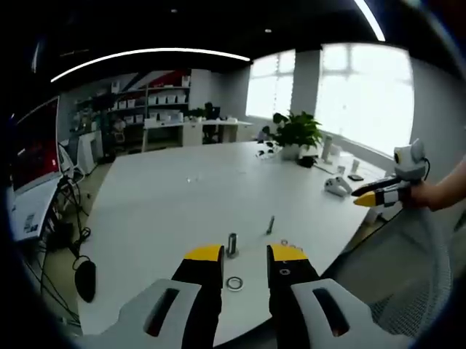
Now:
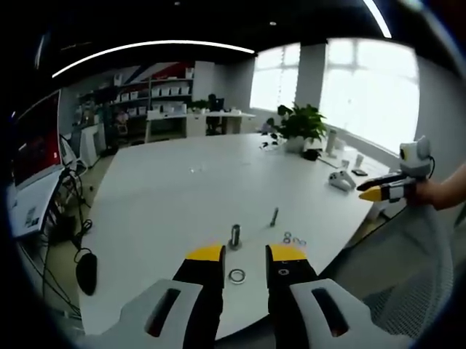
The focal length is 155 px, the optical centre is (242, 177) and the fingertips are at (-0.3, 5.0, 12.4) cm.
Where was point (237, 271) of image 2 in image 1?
[234, 279]
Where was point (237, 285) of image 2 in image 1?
[235, 292]
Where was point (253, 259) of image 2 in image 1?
[251, 267]
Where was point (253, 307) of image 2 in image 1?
[252, 313]
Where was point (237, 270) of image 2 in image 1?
[234, 278]
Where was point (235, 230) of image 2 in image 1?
[232, 238]
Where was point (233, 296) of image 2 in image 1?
[231, 302]
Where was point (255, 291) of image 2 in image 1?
[253, 298]
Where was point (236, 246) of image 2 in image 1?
[233, 254]
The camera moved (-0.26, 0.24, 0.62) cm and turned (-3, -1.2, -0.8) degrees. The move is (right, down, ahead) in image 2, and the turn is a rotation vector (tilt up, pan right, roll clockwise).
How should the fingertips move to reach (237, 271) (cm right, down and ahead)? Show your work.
In image 1: (234, 279)
Lens distortion: too large to triangulate
Depth by eye: about 27.9 cm
Right of the camera: about -1.1 cm
Down from the camera: about 19.7 cm
From the fingertips = (right, down, depth) - fingertips = (-1.1, 19.7, 27.9) - (-0.3, 5.0, 12.4) = (-0.8, 14.7, 15.5) cm
Would closing now pinch that exact spot? no
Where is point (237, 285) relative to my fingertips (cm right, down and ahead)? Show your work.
In image 1: (235, 292)
Lens distortion: too large to triangulate
Depth by eye: about 25.1 cm
Right of the camera: about -1.0 cm
Down from the camera: about 21.4 cm
From the fingertips = (right, down, depth) - fingertips = (-1.0, 21.4, 25.1) - (-0.3, 5.0, 12.4) = (-0.7, 16.4, 12.7) cm
Would closing now pinch that exact spot? no
